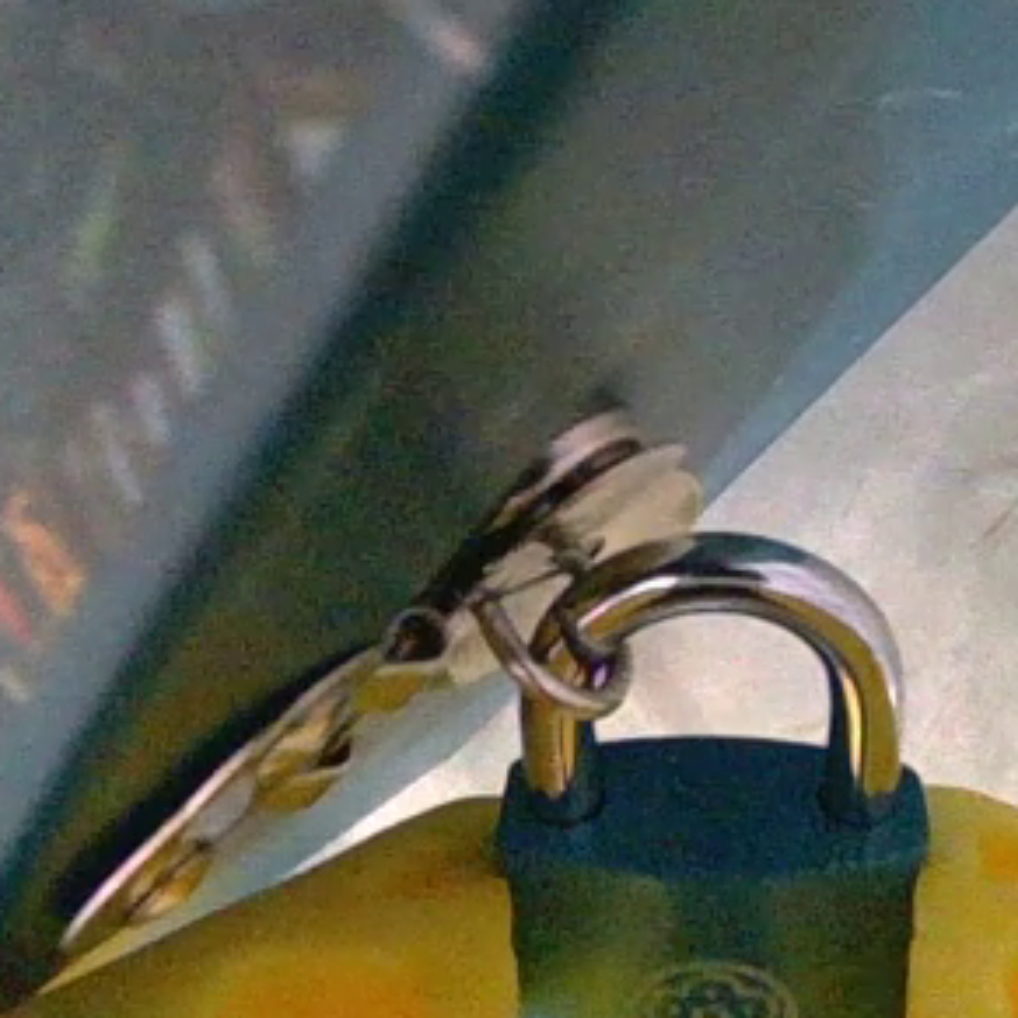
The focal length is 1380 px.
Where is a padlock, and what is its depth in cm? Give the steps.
Pixel: (708, 883)
Edge pixels: (498, 843), (925, 843)
Span in pixels = 925 - 498 = 427 px
Real span ≈ 2.5 cm
Depth = focal length × real span / span in pixels = 1380 × 2.5 / 427 = 8.1 cm
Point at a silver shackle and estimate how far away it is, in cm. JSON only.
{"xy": [746, 575], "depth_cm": 7.8}
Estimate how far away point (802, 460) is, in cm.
11.5
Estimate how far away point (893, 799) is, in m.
0.08
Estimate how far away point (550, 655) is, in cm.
7.9
